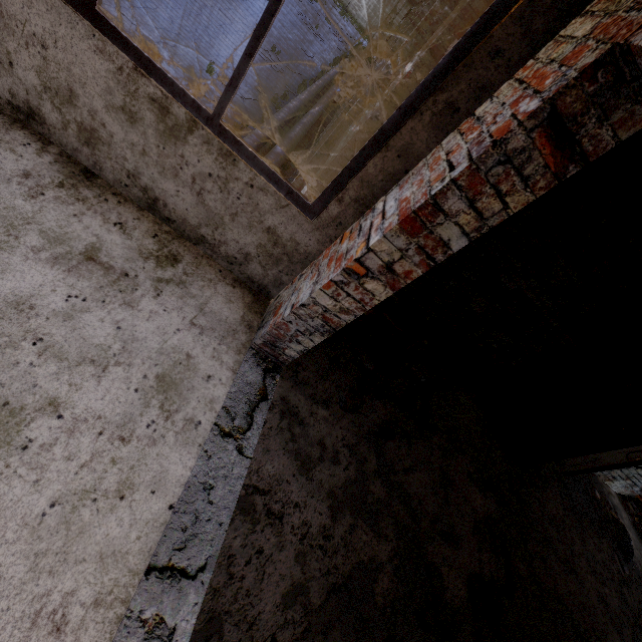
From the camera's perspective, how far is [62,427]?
4.73 feet

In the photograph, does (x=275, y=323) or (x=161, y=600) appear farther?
(x=275, y=323)

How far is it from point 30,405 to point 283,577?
151cm

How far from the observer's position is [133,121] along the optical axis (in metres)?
1.90

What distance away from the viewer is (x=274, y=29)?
23.0m

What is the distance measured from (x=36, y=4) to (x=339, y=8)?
70.8m

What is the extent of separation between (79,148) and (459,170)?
7.60ft

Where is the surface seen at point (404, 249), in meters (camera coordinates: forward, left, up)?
(1.57, -0.41, 0.35)

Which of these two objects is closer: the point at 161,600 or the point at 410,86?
the point at 161,600

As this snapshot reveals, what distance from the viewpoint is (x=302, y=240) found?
7.34 feet

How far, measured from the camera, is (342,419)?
257 cm

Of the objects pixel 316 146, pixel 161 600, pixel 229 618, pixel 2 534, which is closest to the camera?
pixel 2 534

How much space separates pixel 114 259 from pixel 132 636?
185 cm

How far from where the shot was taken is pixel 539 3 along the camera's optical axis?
50.8 inches

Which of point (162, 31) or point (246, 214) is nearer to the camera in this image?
point (246, 214)

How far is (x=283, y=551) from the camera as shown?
1.80 m

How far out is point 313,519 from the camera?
2004mm

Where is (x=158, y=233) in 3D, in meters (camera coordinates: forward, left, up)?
(2.28, 1.15, 0.62)

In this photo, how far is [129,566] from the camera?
1.37 metres

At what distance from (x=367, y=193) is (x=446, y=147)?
0.50m

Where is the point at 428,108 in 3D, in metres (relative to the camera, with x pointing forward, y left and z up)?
(1.59, -0.54, 1.05)

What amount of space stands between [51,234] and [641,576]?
8982 mm

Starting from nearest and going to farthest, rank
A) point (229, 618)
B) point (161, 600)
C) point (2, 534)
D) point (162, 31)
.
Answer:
point (2, 534), point (161, 600), point (229, 618), point (162, 31)
